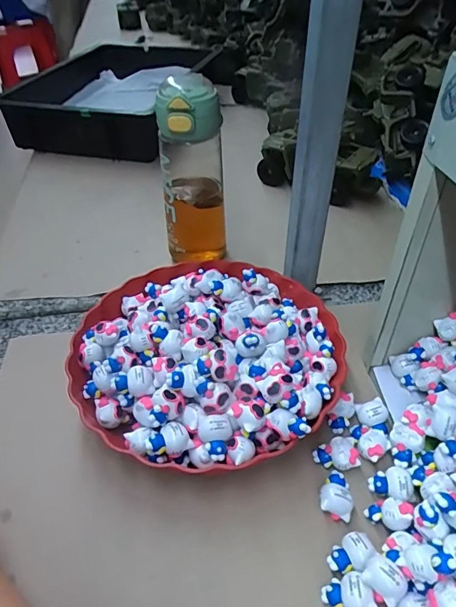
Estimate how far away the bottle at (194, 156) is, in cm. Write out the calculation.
Edge pixels: (185, 74), (202, 260)
Actual span ≈ 21.5 cm
Apparent span = √((202 − 185)² + (260 − 74)²) = 187 px
Focal length ≈ 450 px
Depth = focal length × actual span / apparent span = 450 × 21.5 / 187 = 51.7 cm
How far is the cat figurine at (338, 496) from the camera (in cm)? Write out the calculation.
Edge pixels: (335, 470), (335, 520)
Actual span ≈ 3.9 cm
Apparent span = 520 − 470 = 50 px
Depth = focal length × actual span / apparent span = 450 × 3.9 / 50 = 35.1 cm
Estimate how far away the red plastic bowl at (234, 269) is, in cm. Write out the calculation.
Edge pixels: (65, 365), (347, 365)
Actual span ≈ 25.8 cm
Apparent span = 347 − 65 = 282 px
Depth = focal length × actual span / apparent span = 450 × 25.8 / 282 = 41.2 cm
